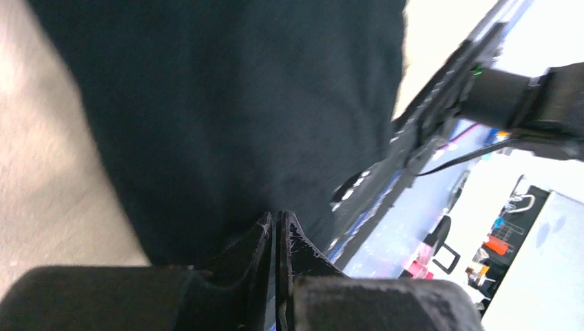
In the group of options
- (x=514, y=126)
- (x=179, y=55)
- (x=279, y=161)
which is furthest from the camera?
(x=514, y=126)

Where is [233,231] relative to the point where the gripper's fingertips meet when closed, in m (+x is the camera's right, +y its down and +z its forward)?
(-0.025, 0.008, 0.009)

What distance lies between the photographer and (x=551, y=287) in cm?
235.6

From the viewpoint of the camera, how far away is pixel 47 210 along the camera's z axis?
91mm

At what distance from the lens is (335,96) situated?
17.4 cm

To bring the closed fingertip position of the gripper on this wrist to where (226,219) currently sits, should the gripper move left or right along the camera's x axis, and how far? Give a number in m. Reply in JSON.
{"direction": "left", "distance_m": 0.027}

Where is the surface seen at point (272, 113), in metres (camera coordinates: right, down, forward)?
(-0.011, -0.026, 0.142)

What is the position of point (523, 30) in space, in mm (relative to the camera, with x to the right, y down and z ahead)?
(375, -227, 484)

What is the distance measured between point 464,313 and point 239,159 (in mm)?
118

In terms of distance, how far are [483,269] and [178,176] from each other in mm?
2916

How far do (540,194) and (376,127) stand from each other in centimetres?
325.7

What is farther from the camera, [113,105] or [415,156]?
[415,156]

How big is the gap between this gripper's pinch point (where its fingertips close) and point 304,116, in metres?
0.056

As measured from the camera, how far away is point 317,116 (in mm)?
170

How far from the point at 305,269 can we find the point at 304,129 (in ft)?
0.326

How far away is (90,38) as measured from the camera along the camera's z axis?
79mm

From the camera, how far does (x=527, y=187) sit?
270.2 cm

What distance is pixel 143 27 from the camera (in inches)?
3.41

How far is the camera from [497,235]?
259.2 centimetres

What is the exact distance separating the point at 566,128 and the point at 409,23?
0.617 feet

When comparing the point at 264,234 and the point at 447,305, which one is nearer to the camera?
the point at 447,305

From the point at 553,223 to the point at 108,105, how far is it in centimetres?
340.3

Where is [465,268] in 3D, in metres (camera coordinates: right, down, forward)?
(1.386, 0.818, 2.398)

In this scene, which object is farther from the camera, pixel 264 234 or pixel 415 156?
pixel 415 156

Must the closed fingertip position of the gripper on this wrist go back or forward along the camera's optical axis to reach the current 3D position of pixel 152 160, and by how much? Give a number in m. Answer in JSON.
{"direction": "back", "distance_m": 0.042}

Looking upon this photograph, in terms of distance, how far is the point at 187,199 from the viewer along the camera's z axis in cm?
12.5

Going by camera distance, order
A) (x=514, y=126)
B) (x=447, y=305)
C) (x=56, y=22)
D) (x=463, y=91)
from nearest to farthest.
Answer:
(x=447, y=305) → (x=56, y=22) → (x=514, y=126) → (x=463, y=91)
